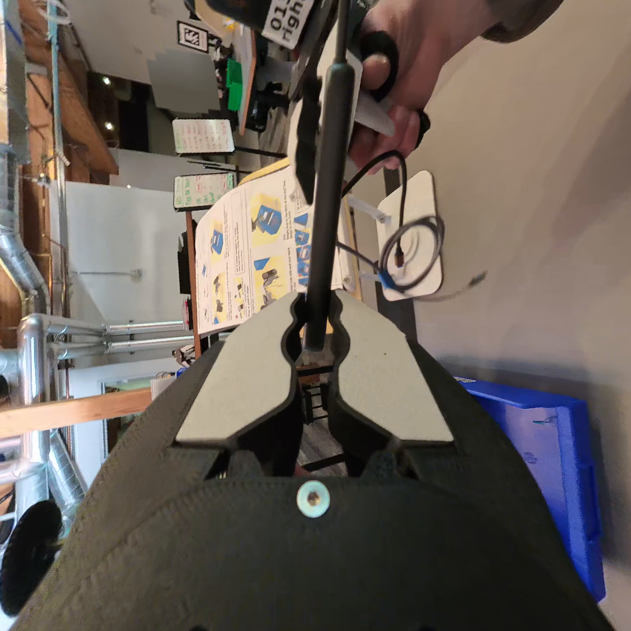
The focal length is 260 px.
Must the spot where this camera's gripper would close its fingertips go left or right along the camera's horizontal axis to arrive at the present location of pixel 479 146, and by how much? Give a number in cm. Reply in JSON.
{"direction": "right", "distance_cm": 23.9}

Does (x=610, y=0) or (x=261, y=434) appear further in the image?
(x=610, y=0)

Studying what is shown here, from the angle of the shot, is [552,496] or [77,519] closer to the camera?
[77,519]

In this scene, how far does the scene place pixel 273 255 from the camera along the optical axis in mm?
496

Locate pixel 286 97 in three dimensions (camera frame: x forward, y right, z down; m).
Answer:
(2.263, -0.249, -1.861)

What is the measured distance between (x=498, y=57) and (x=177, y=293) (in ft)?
14.976

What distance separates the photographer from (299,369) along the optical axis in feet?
6.908

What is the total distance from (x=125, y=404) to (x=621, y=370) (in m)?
2.856

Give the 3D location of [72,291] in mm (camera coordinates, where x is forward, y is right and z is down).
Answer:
(3742, -3436, -341)

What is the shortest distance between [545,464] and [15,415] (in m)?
3.072

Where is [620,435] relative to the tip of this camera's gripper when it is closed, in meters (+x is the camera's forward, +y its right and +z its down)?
(0.131, 0.315, 0.135)

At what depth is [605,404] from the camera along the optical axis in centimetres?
28.3

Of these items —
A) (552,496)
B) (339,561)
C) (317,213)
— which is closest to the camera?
(339,561)

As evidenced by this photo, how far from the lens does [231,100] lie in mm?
2293

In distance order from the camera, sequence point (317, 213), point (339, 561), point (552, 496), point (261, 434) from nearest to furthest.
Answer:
point (339, 561)
point (261, 434)
point (317, 213)
point (552, 496)

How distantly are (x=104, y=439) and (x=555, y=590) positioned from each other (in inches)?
172.14

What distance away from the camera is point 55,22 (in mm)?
3588

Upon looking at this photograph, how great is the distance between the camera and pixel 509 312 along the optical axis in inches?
14.45

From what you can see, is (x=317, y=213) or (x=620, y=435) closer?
(x=317, y=213)

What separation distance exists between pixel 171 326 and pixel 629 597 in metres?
4.507

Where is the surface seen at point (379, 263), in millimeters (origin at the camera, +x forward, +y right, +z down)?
(601, 145, -118)

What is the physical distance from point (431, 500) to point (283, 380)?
0.147 ft

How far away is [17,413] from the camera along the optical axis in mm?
1985

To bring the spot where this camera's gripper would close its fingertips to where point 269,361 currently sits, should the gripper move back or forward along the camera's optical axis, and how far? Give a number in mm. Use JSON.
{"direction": "back", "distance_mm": 58}

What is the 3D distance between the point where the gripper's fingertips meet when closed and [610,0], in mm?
431

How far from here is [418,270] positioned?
1.670ft

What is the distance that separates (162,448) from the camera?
0.061 m
